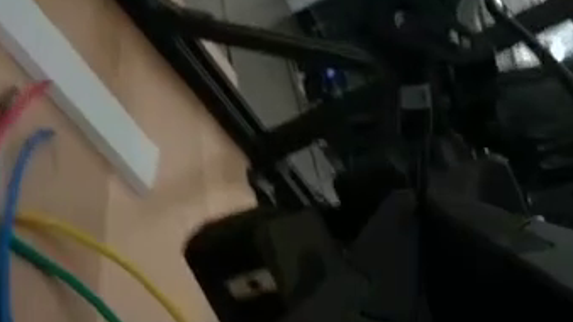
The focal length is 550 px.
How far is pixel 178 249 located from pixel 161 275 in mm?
43

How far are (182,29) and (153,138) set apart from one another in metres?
0.14

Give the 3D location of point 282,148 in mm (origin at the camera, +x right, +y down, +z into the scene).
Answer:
(-3, -17, 699)

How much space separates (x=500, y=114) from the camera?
10.69 inches

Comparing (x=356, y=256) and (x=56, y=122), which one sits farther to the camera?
(x=56, y=122)

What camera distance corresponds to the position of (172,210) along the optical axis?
0.46 metres

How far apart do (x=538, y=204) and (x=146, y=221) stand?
288 millimetres

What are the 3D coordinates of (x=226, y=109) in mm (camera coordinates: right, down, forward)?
(-67, -60, 648)

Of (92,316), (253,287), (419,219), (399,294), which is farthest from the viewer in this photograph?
(92,316)

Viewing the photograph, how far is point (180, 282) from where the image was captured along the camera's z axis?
1.378 feet

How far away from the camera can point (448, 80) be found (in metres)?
0.30

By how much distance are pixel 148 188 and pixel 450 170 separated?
0.925ft

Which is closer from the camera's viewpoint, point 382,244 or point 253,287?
point 382,244

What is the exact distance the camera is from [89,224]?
1.148 feet

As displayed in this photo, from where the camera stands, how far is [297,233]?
8.44 inches

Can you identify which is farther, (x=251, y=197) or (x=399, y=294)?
(x=251, y=197)

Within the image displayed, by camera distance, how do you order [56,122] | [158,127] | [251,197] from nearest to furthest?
[56,122], [158,127], [251,197]

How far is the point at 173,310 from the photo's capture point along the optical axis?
386mm

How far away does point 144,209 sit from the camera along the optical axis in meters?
0.42

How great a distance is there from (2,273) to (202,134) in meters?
0.35

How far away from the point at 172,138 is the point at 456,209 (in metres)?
0.45

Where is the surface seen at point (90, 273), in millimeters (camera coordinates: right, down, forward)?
(-108, 62, 332)

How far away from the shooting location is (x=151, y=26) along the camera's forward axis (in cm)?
55.9
